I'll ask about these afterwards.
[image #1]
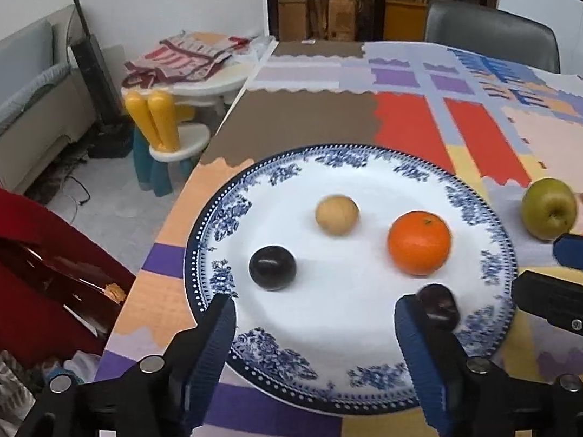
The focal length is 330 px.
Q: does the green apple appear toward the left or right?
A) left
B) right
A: B
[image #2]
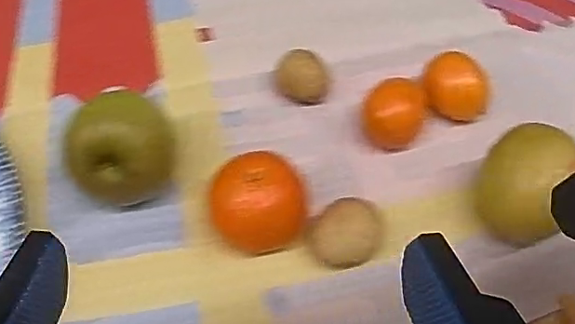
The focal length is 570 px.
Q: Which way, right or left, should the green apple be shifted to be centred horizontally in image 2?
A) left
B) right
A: B
